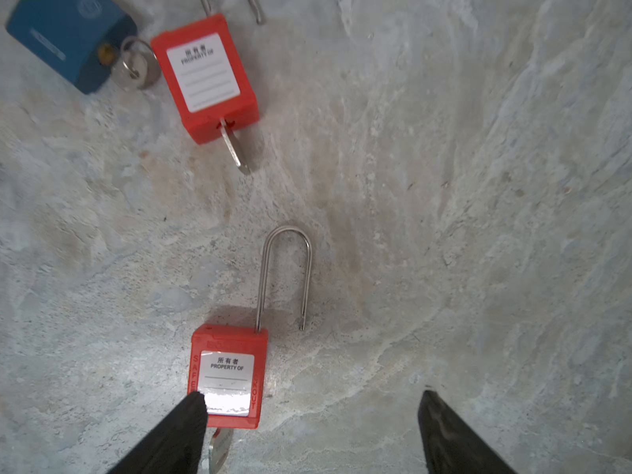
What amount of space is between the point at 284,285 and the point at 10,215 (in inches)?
6.06

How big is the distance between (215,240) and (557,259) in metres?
0.22

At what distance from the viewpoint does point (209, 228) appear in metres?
0.15

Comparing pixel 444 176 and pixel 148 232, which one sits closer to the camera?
pixel 148 232

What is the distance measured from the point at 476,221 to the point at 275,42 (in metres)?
0.16

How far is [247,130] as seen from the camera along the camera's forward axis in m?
0.16

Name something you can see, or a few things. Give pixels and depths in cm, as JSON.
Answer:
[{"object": "lone red padlock", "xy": [229, 375], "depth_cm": 13.3}, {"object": "key", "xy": [221, 447], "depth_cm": 14.7}]

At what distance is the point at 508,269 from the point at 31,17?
29.3cm

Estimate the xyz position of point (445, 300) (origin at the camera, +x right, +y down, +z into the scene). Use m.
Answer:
(0.083, 0.039, 0.173)

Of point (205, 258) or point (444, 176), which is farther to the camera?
point (444, 176)

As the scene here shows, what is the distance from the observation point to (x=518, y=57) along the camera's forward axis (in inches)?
7.25

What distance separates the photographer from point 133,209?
0.487 ft

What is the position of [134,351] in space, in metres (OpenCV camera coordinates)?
(-0.105, 0.062, 0.146)

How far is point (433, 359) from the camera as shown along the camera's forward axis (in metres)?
0.17

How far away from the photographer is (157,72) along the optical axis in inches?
6.03

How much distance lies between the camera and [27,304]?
0.455ft

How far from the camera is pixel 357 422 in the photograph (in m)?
0.16
